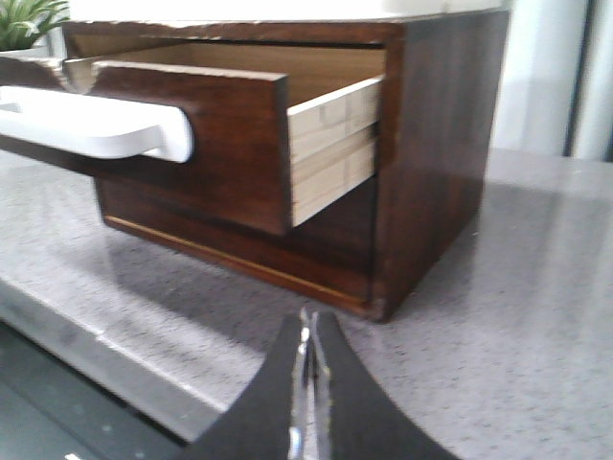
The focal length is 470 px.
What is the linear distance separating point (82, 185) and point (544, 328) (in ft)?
1.885

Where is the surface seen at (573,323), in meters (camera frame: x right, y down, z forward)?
(0.194, 0.076, 0.349)

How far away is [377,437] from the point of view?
0.216ft

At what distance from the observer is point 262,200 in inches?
9.26

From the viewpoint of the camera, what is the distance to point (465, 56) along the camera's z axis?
36.2cm

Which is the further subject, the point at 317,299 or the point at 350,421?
the point at 317,299

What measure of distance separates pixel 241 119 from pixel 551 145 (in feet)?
2.091

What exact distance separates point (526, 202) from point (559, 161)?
182 mm

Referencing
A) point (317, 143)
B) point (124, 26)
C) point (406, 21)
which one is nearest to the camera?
point (317, 143)

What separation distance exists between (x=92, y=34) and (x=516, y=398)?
431mm

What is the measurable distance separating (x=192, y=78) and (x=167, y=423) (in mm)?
235

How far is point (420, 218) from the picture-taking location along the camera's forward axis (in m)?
0.363

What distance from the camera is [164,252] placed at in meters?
0.461

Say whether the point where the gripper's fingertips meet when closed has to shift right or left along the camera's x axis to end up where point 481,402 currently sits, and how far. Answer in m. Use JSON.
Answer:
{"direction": "right", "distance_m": 0.101}

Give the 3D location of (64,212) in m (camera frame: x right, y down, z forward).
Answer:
(-0.290, -0.009, 0.557)

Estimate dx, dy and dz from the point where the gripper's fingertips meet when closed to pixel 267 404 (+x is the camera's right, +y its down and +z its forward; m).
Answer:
(-0.007, -0.002, -0.042)

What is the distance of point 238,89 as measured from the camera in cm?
21.7

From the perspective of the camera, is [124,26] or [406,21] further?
[124,26]

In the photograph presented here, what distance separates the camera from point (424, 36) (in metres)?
0.290

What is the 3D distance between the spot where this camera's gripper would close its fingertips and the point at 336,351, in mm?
26

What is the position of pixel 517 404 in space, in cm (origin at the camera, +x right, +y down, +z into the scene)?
(12.3, 11.0, 28.1)

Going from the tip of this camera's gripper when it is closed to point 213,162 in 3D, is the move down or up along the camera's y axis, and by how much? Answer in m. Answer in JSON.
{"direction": "up", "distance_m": 0.062}

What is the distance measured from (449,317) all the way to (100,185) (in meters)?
0.367

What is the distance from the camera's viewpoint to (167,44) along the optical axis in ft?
1.400

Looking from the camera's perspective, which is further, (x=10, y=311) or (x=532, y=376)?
(x=10, y=311)

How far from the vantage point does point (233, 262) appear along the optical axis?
41.3cm

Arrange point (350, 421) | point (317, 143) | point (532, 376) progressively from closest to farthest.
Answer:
point (350, 421), point (317, 143), point (532, 376)
